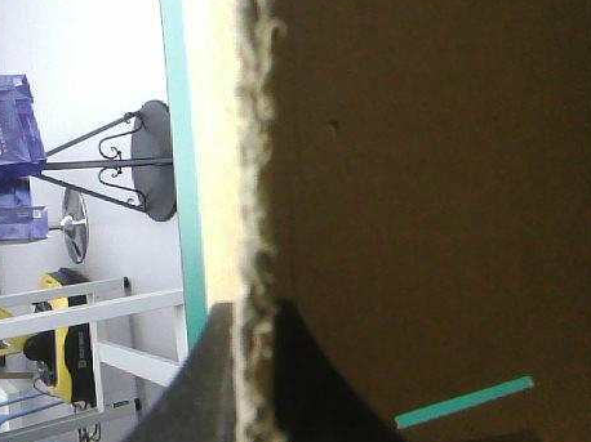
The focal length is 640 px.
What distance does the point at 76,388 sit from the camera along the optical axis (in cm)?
326.1

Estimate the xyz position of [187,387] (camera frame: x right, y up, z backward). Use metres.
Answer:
(-0.015, -0.023, -0.087)

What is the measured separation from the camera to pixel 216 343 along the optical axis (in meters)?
0.099

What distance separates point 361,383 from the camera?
0.517 ft

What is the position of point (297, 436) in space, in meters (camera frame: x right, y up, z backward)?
(0.000, -0.025, -0.076)

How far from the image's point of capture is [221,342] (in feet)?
0.328

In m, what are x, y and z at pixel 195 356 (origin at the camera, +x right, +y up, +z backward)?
(-0.015, -0.020, -0.095)

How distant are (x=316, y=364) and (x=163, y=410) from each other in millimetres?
23

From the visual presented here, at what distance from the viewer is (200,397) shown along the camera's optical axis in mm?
85

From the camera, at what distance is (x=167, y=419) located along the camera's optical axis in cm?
8.0

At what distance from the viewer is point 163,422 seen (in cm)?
7.9

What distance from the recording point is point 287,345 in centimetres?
9.8

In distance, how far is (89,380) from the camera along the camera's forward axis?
10.798 feet
